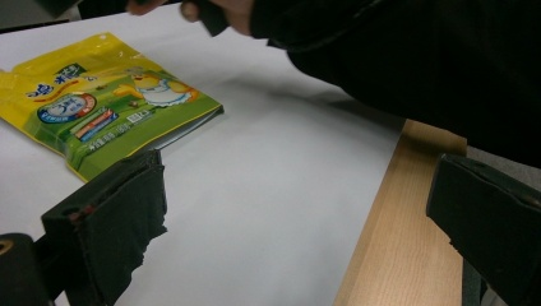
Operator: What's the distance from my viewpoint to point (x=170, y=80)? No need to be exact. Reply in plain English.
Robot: 28 centimetres from the camera.
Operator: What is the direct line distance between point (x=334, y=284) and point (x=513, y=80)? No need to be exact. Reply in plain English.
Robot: Somewhere around 20 centimetres.
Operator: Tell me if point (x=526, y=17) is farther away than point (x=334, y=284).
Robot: yes
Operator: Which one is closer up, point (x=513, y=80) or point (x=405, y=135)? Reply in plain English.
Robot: Point (x=513, y=80) is closer to the camera.
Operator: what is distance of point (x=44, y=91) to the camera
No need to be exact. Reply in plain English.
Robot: 25 centimetres from the camera.
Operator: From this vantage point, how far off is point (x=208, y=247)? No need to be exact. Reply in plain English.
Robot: Depth: 17 centimetres.
